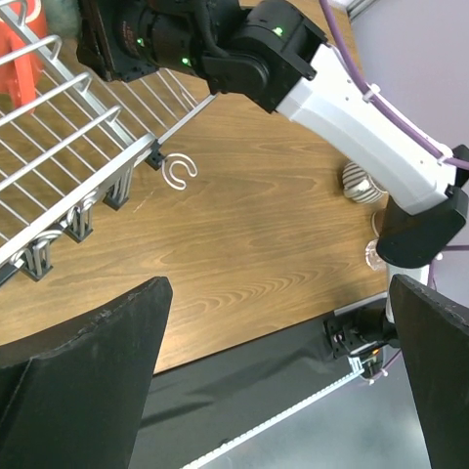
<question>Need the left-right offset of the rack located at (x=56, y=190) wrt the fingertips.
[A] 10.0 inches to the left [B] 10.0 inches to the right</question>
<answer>[A]</answer>
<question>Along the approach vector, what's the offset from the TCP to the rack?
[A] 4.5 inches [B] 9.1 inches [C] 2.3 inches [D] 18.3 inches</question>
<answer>[B]</answer>
